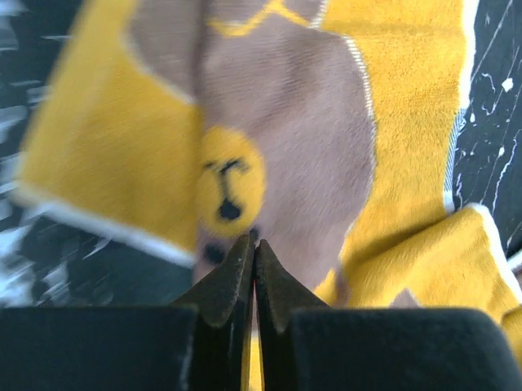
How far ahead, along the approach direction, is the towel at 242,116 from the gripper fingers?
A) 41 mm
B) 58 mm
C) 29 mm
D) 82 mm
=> A
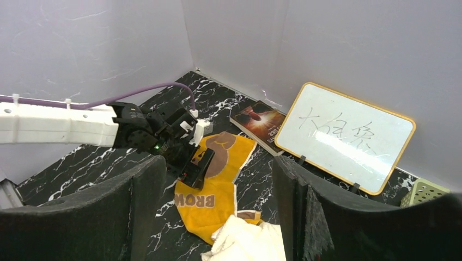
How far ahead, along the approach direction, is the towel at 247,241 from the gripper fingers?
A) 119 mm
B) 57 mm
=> B
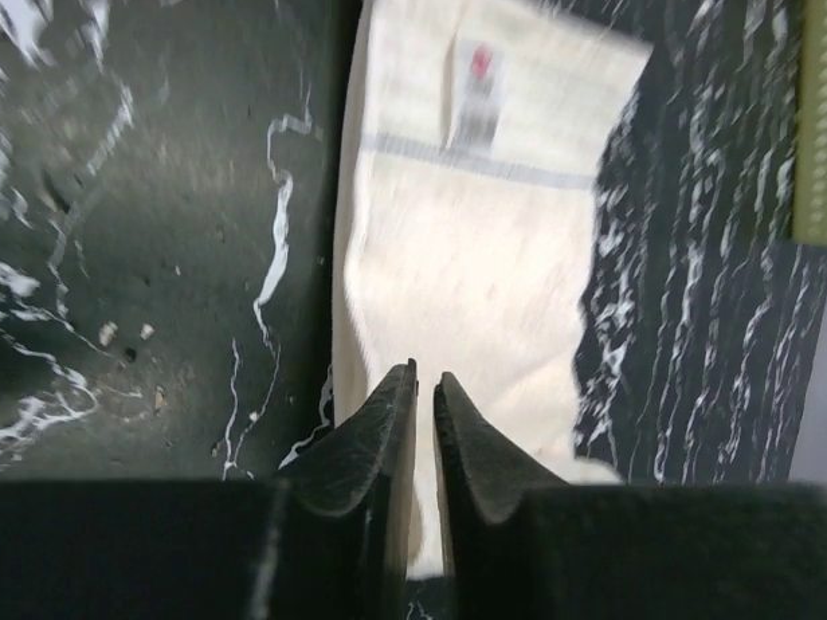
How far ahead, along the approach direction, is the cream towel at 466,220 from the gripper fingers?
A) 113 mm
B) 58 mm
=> A
